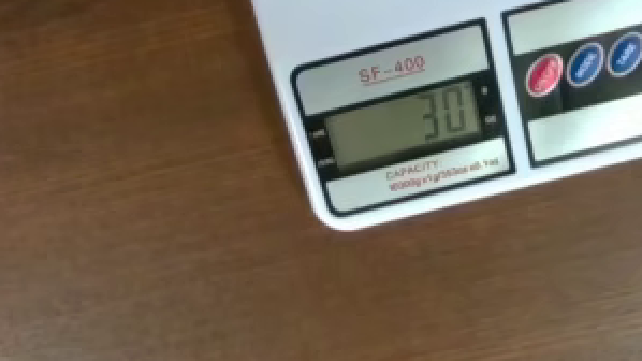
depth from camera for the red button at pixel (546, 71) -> 240 millimetres
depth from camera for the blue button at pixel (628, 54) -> 239 millimetres
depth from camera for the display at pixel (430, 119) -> 243 millimetres
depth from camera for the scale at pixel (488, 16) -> 233 millimetres
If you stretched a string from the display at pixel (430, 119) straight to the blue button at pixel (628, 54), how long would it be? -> 71 millimetres
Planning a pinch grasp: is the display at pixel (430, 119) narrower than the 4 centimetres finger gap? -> Yes
